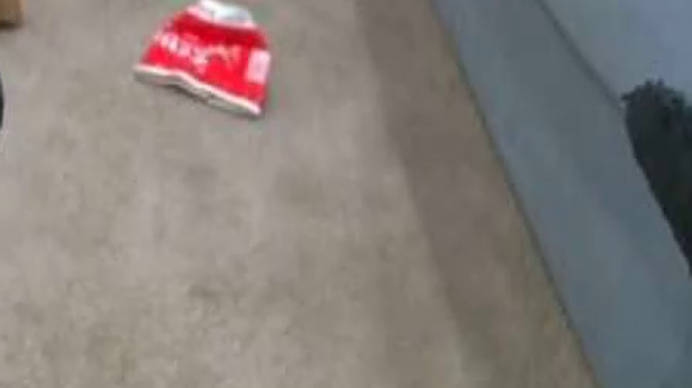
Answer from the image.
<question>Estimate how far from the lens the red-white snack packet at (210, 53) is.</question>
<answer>94.0 cm</answer>
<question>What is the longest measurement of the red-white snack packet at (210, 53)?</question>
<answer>15.2 cm</answer>
